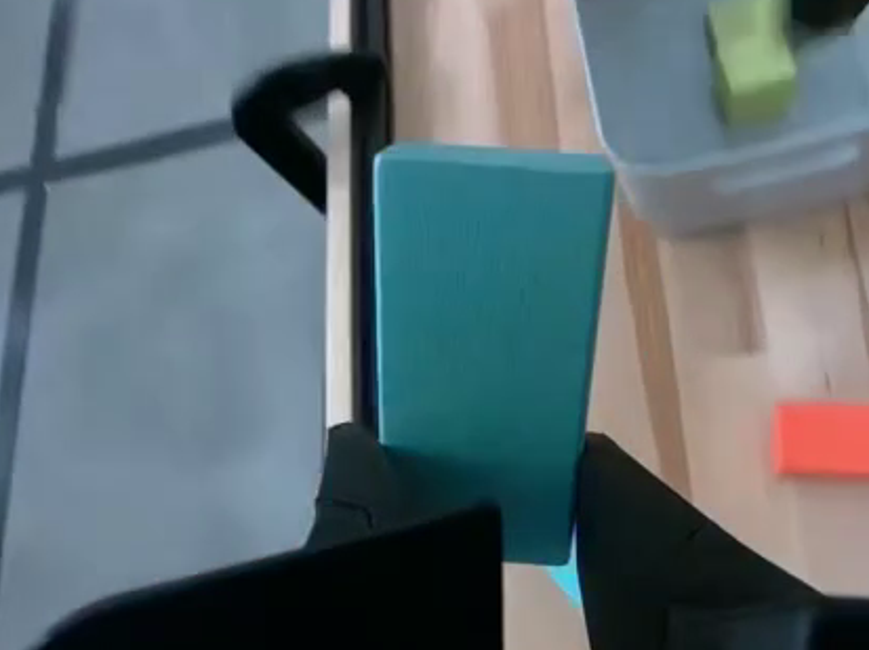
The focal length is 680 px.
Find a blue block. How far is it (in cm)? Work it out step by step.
Pixel: (491, 337)
Opposite edges: (376, 346), (593, 361)
Span in the image = sqrt((593 - 376)^2 + (361 - 346)^2) = 218 px
Real span ≈ 3.0 cm
Depth = focal length * real span / span in the image = 680 * 3.0 / 218 = 9.4 cm
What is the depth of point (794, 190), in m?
0.30
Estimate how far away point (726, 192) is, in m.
0.30
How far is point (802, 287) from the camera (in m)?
0.32
